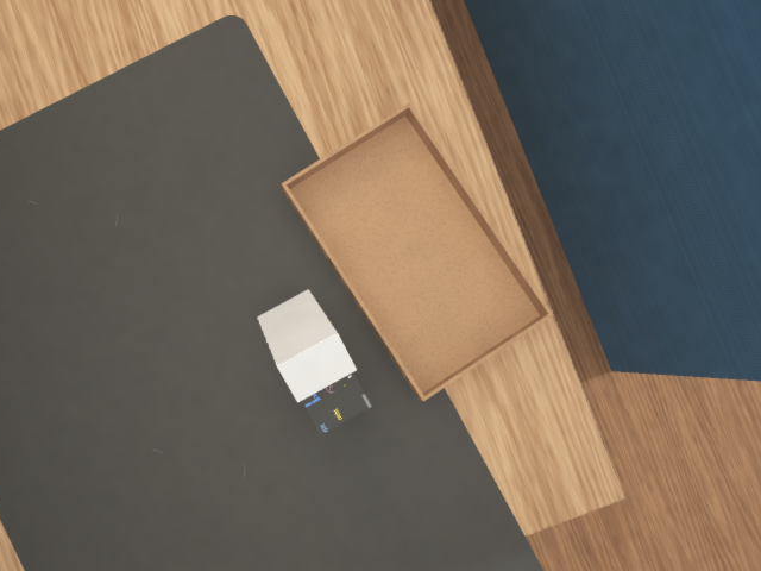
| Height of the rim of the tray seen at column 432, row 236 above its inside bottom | 2.3 centimeters |
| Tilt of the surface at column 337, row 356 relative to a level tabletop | 28° |
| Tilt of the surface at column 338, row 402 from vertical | 90° |
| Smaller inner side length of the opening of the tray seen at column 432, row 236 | 12.7 centimeters |
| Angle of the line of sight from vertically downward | 8° |
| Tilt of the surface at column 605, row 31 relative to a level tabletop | 90° |
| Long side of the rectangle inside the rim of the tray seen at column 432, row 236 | 21.6 centimeters |
